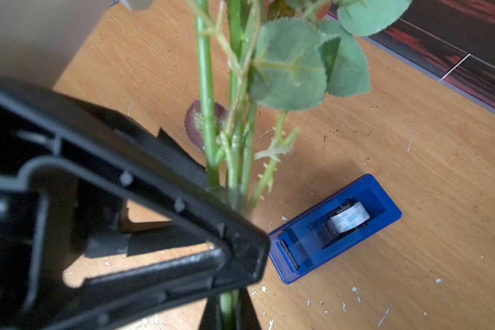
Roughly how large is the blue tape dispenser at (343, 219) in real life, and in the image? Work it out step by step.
True size ≈ 15.7 cm
Edge pixels: (273, 262), (387, 193)
Size in the image = √((387 − 273)² + (262 − 193)²) = 133 px
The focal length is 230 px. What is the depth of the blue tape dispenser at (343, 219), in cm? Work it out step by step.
Distance = focal length × true size / size in the image = 230 × 15.7 / 133 = 27.2 cm
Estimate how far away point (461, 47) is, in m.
0.385
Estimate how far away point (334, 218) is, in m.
0.261
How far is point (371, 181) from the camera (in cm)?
27.6
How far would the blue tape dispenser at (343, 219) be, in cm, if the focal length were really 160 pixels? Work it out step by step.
Distance = focal length × true size / size in the image = 160 × 15.7 / 133 = 18.9 cm
